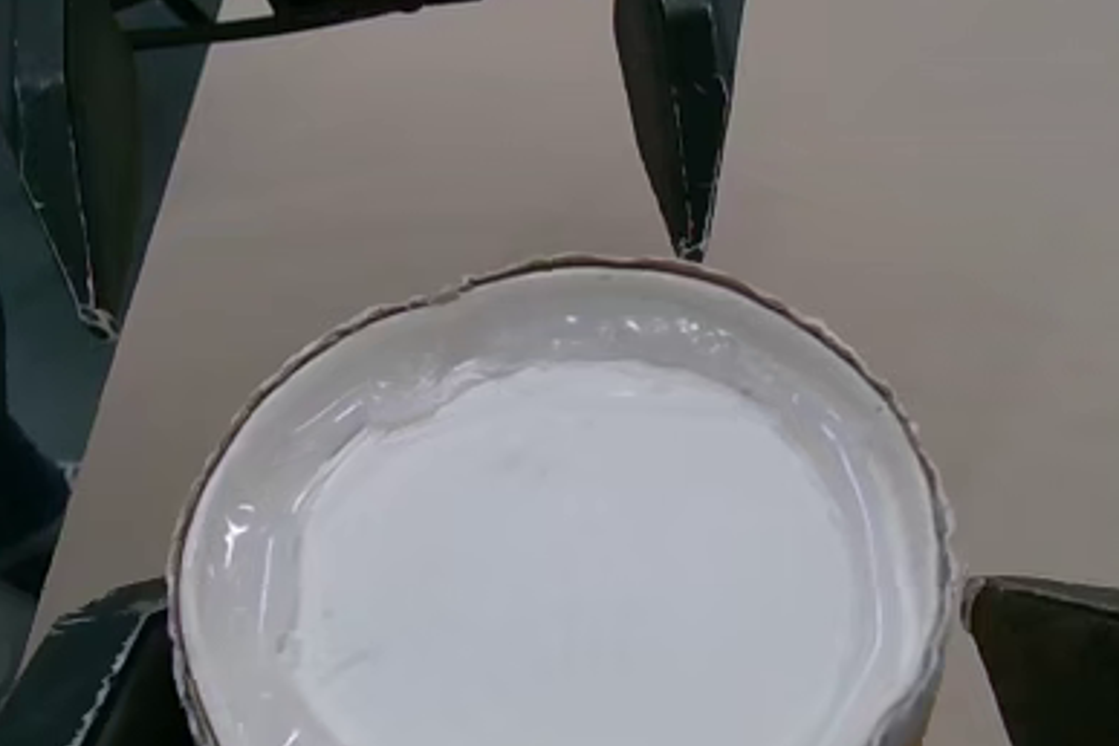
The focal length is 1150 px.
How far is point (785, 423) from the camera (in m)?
0.081
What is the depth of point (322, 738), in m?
0.068
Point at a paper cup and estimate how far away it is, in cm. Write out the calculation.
Position in the image: (562, 576)
Opposite edges: (173, 598), (922, 729)
Span in pixels = √((922 − 173)² + (729 − 598)²) = 760 px
True span ≈ 4.8 cm
Depth = focal length × true span / span in pixels = 1150 × 4.8 / 760 = 7.3 cm
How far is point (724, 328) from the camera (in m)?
0.086
